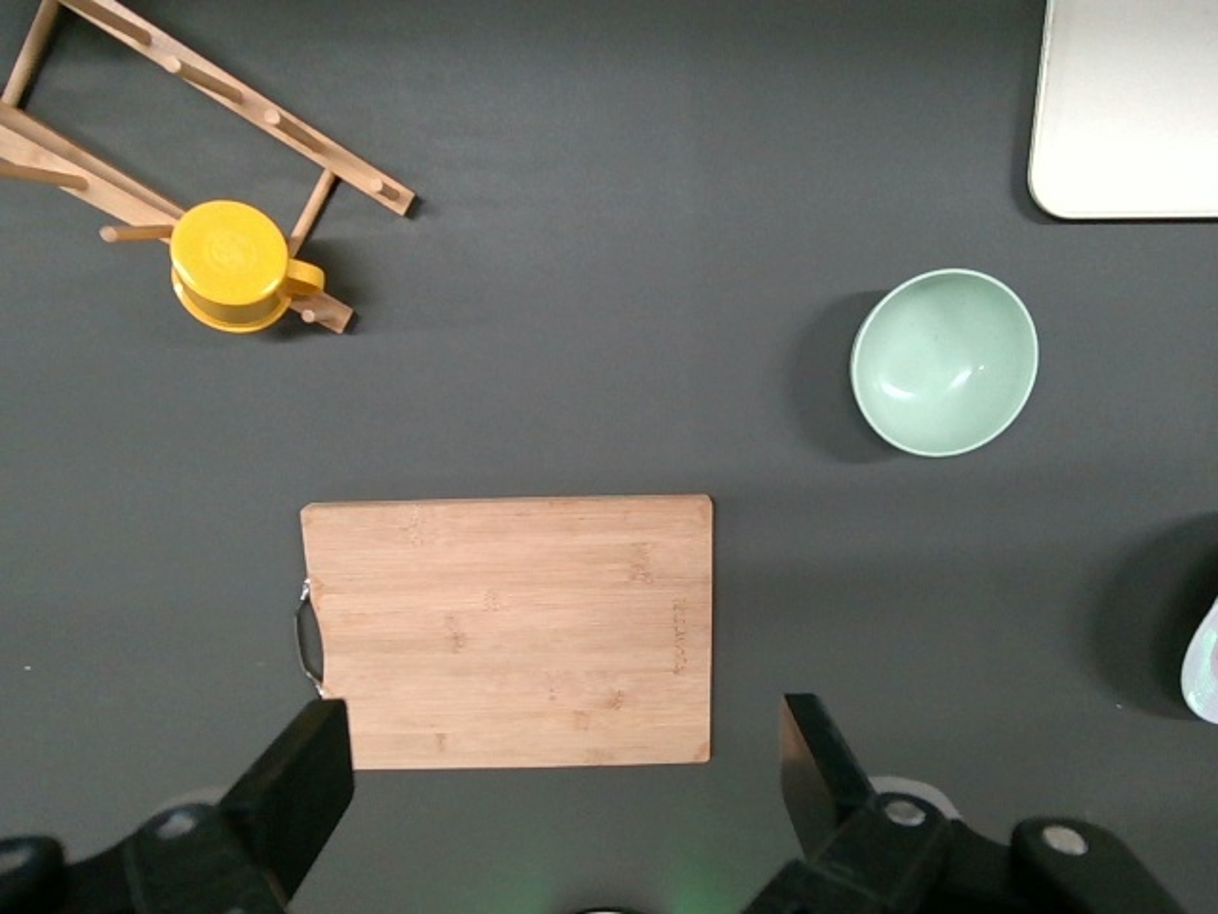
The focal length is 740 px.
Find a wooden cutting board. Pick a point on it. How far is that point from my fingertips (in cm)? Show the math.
Where the fingertips would meet: pixel (568, 744), depth ≈ 16.4 cm
Wooden cutting board: pixel (505, 633), depth ≈ 61.2 cm
Forward = object depth − fingertip depth = 61.2 − 16.4 = 44.8 cm
Right of the fingertips ≈ -8.0 cm
Down from the fingertips ≈ 7.7 cm
Distance = √(forward² + right² + down²) = √(44.8² + (-8.0)² + 7.7²) = 46.2 cm
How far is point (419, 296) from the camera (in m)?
0.566
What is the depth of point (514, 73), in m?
0.532
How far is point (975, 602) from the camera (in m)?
0.623
